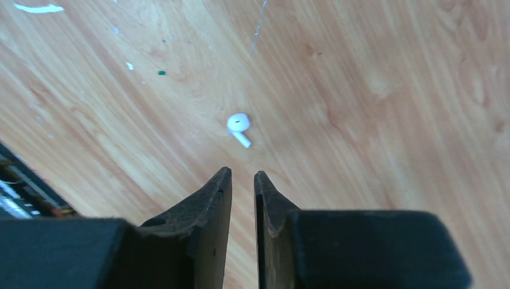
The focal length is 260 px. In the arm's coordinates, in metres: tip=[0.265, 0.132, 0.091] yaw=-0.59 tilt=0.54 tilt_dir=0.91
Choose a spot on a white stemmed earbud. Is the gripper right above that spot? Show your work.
White stemmed earbud: at (238, 123)
Spot straight below the gripper: (242, 134)
Gap right in the image: about -0.004 m
Gap up in the image: about 0.011 m
Image right, in the arm's axes = (cos(yaw), sin(yaw)) = (cos(-0.59), sin(-0.59)) = (0.831, -0.556)
Image up, in the arm's axes = (-sin(yaw), cos(yaw)) = (0.556, 0.831)
Move = gap right * image right + gap up * image up = -0.004 * (0.831, -0.556) + 0.011 * (0.556, 0.831) = (0.003, 0.011) m
Goal = tip + move = (0.265, 0.132) + (0.003, 0.011) = (0.268, 0.143) m
Length of the move = sqrt(0.003^2 + 0.011^2) = 0.011 m
Lined up (within 0.02 m)? 0.011 < 0.02, so yes
